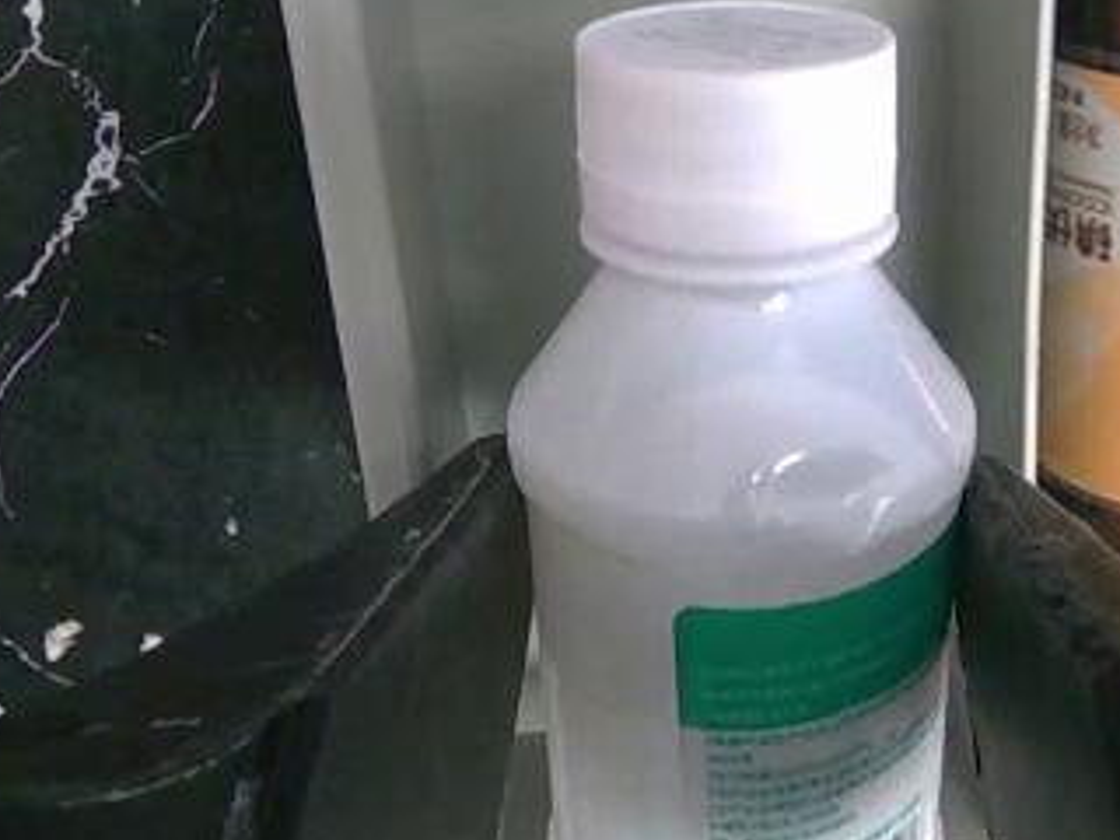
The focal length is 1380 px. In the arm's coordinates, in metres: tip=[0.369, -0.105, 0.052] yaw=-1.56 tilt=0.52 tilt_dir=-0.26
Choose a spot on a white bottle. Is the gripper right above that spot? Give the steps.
White bottle: pixel (740, 421)
Where the gripper would land: (741, 481)
Offset right in the image ≈ -0.004 m
Offset up in the image ≈ 0.019 m
Image right, in the arm's axes = (cos(yaw), sin(yaw)) = (cos(-1.56), sin(-1.56)) = (0.011, -1.000)
Image up, in the arm's axes = (-sin(yaw), cos(yaw)) = (1.000, 0.011)
Move = offset right * image right + offset up * image up = -0.004 * (0.011, -1.000) + 0.019 * (1.000, 0.011) = (0.019, 0.004) m
Target = tip + move = (0.369, -0.105) + (0.019, 0.004) = (0.388, -0.101) m
Length of the move = sqrt(0.019^2 + 0.004^2) = 0.019 m
Lined up (within 0.02 m)? 0.019 < 0.02, so yes
